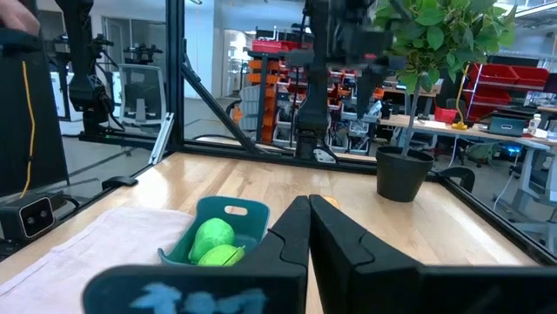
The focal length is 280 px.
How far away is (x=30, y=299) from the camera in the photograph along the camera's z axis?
26.4cm

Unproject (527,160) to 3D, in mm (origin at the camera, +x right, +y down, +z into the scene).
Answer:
(1781, 14, 1997)

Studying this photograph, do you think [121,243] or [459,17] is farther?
[459,17]

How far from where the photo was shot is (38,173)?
2003 millimetres

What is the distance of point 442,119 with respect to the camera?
2476mm

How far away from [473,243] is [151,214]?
0.513 meters

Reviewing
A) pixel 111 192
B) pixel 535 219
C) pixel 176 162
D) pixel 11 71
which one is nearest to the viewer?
pixel 111 192

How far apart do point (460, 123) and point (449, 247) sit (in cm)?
224.2

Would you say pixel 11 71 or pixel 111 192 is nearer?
pixel 111 192

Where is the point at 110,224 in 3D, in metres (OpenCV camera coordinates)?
(-0.237, 0.093, 0.393)

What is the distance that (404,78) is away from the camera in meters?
0.533

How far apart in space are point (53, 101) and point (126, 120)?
91.1 cm

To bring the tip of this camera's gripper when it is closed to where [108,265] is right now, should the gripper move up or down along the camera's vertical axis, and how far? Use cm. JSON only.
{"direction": "down", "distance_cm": 10.4}

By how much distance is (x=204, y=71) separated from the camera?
4.640 m

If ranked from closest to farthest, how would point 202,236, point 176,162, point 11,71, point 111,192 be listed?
1. point 202,236
2. point 111,192
3. point 176,162
4. point 11,71

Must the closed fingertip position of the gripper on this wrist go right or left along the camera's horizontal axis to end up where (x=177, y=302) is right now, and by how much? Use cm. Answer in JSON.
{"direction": "left", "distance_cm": 2.4}

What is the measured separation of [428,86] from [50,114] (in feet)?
8.183

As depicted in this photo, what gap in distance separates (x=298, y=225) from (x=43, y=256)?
15.09 inches

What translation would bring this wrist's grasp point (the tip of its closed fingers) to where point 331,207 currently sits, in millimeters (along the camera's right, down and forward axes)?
(6, -3, -18)

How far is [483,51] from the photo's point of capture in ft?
1.531

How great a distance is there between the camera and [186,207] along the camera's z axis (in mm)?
483

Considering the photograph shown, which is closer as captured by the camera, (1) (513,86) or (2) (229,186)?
(2) (229,186)

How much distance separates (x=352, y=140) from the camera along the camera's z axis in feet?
7.446

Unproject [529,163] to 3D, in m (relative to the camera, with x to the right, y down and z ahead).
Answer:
(1.783, 0.039, 1.985)

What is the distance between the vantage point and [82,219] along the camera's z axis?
0.414 metres

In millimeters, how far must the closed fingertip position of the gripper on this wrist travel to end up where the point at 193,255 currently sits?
275

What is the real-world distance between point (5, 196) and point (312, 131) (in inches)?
87.57
